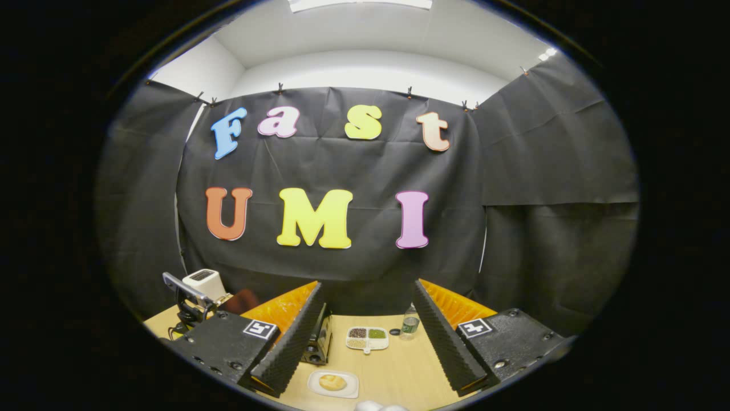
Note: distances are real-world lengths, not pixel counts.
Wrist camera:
Q: What distance is there between the point at (308, 226) and the point at (295, 153)?
A: It's about 0.413m.
Q: Which of the point at (438, 95) and the point at (308, 226) is at the greater distance from the camera?
A: The point at (438, 95) is farther.
Q: depth of the point at (500, 132)
A: The camera is 0.710m from the point at (500, 132).
Q: distance camera the point at (333, 85)
A: Depth: 0.885m.
Q: If I'm looking through this camera, how far away is the point at (348, 276)?
A: About 0.786m from the camera.
Q: Estimate how far from the lens the point at (295, 153) is.
A: Roughly 0.819m from the viewpoint.
Q: How far off is the point at (348, 269) from whoever took this picture?
A: It's roughly 0.790m from the lens.
Q: Distance of the point at (438, 95) relative to the point at (348, 269)?
A: Approximately 1.379m.
